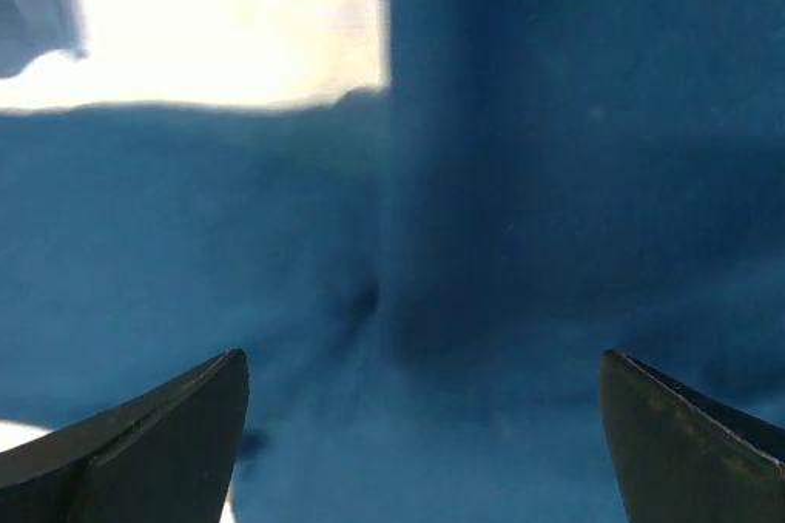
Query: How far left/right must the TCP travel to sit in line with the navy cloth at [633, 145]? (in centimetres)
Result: right 4.5
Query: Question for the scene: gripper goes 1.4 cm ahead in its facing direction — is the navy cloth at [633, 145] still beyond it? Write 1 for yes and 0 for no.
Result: 1
